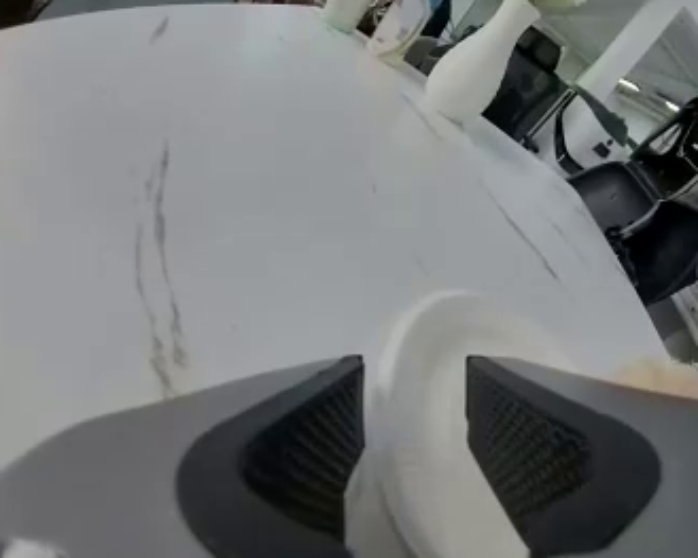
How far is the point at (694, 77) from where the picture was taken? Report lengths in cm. 192.3 centimeters
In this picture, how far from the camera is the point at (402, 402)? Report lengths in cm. 13.6 centimeters
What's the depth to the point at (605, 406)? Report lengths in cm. 6.6 centimeters
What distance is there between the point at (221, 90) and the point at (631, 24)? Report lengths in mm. 3525 millimeters
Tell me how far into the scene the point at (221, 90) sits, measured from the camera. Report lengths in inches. 7.9 inches
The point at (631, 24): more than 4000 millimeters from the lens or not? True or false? False
